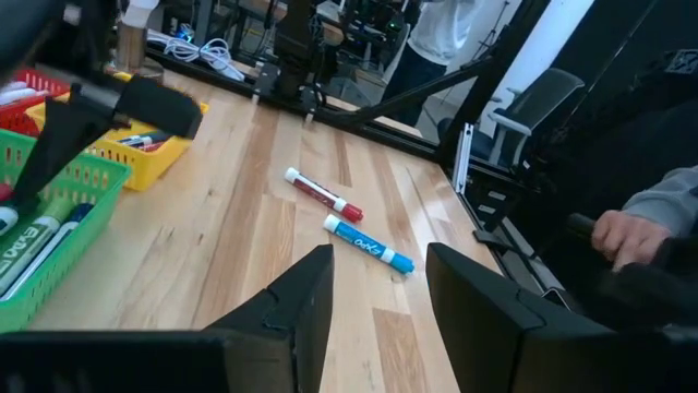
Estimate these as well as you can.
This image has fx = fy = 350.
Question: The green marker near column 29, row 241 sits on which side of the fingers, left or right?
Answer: left

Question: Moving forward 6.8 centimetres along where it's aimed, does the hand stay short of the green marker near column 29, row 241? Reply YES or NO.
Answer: YES

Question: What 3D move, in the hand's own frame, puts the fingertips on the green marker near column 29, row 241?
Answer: left 24.8 centimetres, then down 6.2 centimetres, then forward 13.5 centimetres

